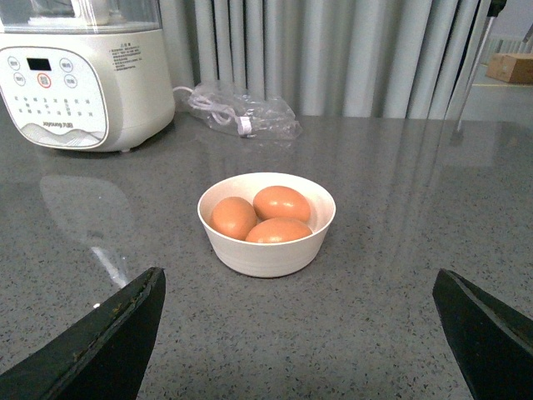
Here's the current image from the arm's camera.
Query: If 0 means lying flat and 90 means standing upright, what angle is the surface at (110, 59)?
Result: 82 deg
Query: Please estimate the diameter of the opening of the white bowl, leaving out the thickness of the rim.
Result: 11.2 centimetres
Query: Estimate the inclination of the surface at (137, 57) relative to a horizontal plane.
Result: 88 deg
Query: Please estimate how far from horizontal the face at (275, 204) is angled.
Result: 40 deg
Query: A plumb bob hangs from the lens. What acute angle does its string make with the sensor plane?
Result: 30 deg
